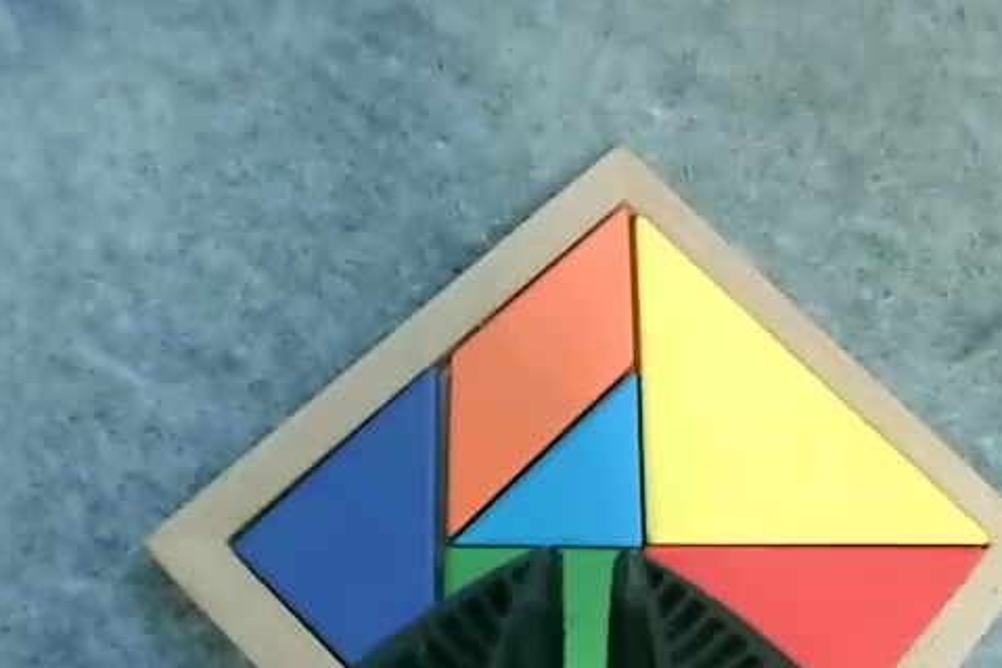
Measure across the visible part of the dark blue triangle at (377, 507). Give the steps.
Physical span ≈ 2.9 cm
Edges: (331, 454), (436, 574)
Span in the image = √((436 - 331)² + (574 - 454)²) = 159 px
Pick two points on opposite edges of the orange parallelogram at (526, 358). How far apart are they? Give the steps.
Physical span ≈ 2.6 cm
Edges: (490, 319), (580, 416)
Span in the image = √((580 - 490)² + (416 - 319)²) = 132 px
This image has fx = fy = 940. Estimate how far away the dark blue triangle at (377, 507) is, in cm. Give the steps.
Depth = focal length × physical span / span in the image = 940 × 2.9 / 159 = 17.1 cm
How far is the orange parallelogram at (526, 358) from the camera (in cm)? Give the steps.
Depth = focal length × physical span / span in the image = 940 × 2.6 / 132 = 18.5 cm
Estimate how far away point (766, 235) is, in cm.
21.0
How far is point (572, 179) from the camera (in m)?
0.21
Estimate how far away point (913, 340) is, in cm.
20.8
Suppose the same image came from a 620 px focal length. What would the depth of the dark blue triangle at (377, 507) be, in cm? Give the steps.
Depth = focal length × physical span / span in the image = 620 × 2.9 / 159 = 11.3 cm
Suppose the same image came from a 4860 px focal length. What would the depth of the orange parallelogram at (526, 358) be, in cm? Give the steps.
Depth = focal length × physical span / span in the image = 4860 × 2.6 / 132 = 95.7 cm
